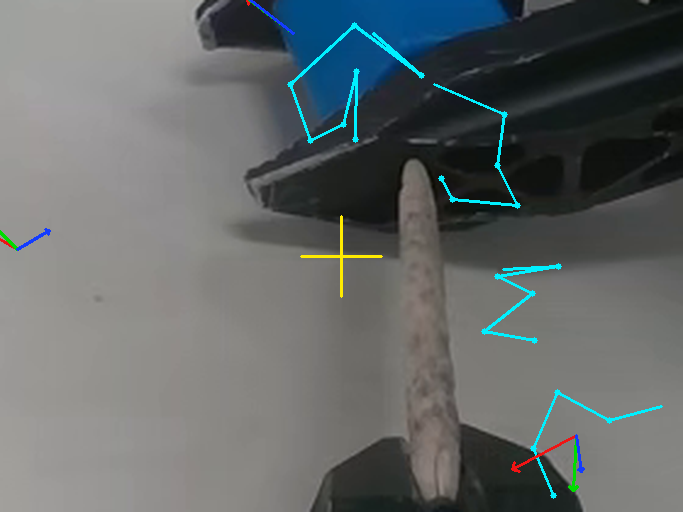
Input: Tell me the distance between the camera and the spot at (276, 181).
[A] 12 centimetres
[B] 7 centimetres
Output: A
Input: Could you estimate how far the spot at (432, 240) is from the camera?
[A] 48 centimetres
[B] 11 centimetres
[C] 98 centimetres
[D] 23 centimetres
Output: B
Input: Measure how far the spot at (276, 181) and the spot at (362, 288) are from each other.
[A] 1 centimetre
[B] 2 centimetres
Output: B
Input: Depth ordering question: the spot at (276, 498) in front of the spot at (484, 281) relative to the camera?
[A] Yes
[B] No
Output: A
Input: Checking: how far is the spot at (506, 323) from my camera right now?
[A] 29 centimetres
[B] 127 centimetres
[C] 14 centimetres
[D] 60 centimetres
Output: C
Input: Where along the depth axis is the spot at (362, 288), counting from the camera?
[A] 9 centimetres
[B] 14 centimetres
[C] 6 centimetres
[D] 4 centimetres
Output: B
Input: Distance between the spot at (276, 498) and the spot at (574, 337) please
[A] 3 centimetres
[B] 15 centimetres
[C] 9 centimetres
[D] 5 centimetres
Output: D
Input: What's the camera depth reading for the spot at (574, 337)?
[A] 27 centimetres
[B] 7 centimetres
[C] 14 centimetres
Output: C
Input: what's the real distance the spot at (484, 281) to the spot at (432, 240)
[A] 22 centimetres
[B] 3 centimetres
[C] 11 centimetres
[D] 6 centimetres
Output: B
